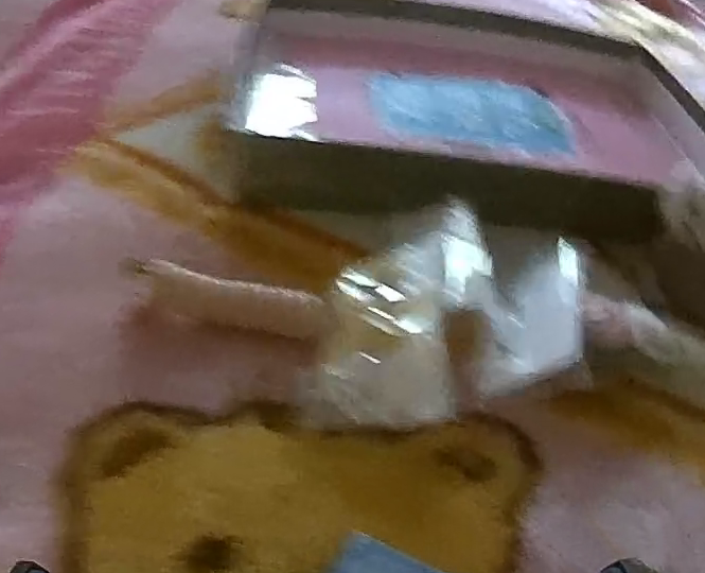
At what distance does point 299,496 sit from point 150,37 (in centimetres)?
39.4

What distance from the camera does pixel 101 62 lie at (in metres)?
0.424

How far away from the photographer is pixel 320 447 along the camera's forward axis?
0.205 m

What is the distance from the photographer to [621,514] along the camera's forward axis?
0.195 metres

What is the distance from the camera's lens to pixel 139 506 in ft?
0.597

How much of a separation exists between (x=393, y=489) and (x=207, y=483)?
0.191 feet

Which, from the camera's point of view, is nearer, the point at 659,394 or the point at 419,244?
the point at 659,394

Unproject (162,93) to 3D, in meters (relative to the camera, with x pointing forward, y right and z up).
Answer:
(0.391, -0.117, 0.125)

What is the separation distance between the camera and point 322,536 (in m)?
0.180

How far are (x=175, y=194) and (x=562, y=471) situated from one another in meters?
0.217

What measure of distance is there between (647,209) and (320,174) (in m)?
0.164

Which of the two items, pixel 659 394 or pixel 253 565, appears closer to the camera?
pixel 253 565

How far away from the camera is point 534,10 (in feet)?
1.975

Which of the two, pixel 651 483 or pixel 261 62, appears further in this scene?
pixel 261 62

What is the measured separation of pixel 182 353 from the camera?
0.230m

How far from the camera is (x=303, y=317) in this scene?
0.770 feet

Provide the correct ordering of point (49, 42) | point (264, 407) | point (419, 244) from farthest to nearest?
1. point (49, 42)
2. point (419, 244)
3. point (264, 407)

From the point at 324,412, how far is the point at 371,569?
69mm

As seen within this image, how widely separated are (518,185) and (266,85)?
182 millimetres

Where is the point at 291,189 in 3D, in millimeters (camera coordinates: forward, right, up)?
(301, -28, 45)

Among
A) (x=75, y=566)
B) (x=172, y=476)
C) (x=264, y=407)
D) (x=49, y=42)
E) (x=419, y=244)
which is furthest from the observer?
(x=49, y=42)

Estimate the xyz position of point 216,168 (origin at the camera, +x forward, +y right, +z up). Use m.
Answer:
(0.330, -0.069, 0.062)

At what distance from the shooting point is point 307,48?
1.469 ft
